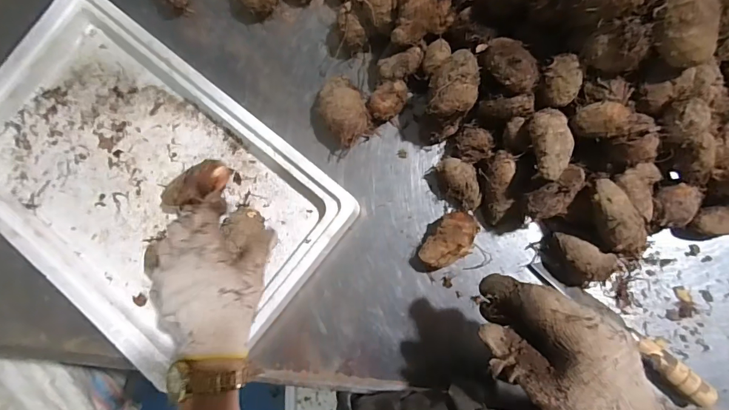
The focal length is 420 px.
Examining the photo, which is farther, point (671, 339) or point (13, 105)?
point (13, 105)

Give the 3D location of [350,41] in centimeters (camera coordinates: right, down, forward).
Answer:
(-1.7, -19.1, 49.2)

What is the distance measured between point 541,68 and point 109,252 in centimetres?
53.7

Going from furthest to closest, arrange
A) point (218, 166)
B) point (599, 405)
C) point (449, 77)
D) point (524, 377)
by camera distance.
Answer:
point (218, 166) > point (449, 77) > point (524, 377) > point (599, 405)

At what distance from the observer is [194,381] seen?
0.350 meters

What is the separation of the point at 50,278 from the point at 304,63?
39.6 cm

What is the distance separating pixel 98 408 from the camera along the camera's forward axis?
2.422ft

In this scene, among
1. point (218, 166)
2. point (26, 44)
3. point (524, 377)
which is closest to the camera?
point (524, 377)

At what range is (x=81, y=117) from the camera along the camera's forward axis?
0.542 metres

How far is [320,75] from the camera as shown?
532 mm

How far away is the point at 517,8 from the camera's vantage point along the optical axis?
1.344 ft

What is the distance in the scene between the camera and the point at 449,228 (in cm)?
45.4

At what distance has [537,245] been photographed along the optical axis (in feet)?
1.543

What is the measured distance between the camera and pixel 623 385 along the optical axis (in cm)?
28.7

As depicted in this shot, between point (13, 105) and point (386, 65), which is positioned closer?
point (386, 65)

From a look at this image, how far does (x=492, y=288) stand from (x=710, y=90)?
0.275 m

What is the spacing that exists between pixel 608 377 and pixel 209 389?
0.305 meters

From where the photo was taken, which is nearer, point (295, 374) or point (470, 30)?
point (470, 30)

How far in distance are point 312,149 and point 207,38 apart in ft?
0.679

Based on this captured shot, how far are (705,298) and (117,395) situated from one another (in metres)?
0.912

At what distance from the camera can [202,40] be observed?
1.801ft

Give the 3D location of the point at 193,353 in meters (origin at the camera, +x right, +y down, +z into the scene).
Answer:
(-0.148, 0.128, 0.362)

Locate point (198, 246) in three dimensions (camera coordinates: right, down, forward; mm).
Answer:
(-154, 39, 391)
